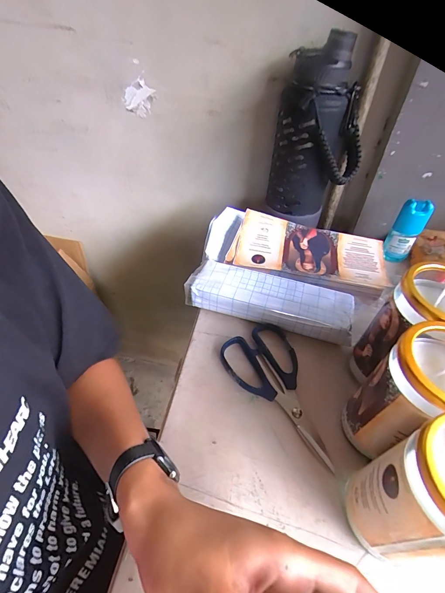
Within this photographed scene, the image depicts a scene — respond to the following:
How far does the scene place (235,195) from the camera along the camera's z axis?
0.593 meters

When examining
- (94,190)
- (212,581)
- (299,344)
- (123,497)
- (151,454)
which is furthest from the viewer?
(94,190)

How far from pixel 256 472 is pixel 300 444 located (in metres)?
0.052

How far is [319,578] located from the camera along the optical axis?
158 millimetres

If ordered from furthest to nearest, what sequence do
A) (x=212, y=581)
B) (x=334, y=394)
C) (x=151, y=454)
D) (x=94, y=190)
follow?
(x=94, y=190)
(x=334, y=394)
(x=151, y=454)
(x=212, y=581)

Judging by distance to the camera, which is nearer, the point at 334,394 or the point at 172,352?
the point at 334,394

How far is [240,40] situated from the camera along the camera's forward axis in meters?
0.414

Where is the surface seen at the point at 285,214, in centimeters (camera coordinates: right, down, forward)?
(10.3, -13.4, 49.9)

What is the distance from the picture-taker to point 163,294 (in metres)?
0.812

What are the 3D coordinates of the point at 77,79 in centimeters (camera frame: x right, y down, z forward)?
(-24.0, -36.0, 50.7)

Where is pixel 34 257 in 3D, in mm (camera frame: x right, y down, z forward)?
(-147, -30, 238)

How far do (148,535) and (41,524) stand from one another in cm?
12.3

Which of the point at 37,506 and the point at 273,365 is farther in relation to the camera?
the point at 273,365

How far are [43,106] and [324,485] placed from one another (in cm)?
72.1

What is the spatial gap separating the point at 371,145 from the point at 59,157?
1.960 feet

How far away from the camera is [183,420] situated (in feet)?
1.035

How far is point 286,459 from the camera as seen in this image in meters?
0.296

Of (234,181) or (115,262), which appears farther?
(115,262)

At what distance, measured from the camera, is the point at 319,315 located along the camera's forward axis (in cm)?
36.6

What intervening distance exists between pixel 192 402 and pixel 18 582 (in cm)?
17.9

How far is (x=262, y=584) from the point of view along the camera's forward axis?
0.500ft

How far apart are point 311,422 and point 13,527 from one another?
256 millimetres

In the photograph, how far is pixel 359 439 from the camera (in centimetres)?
28.4
